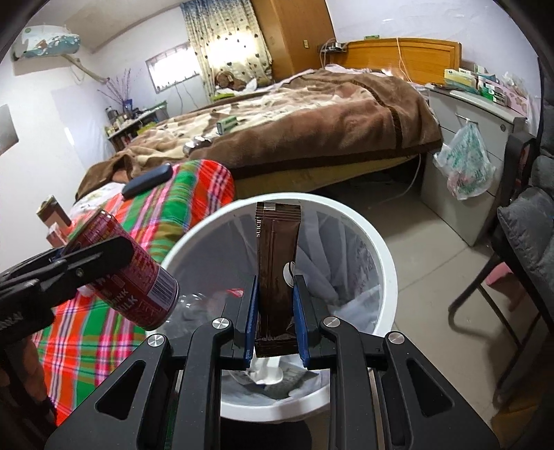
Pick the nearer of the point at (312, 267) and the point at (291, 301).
point at (291, 301)
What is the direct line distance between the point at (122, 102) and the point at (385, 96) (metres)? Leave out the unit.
2.904
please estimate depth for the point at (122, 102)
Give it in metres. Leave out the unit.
1.878
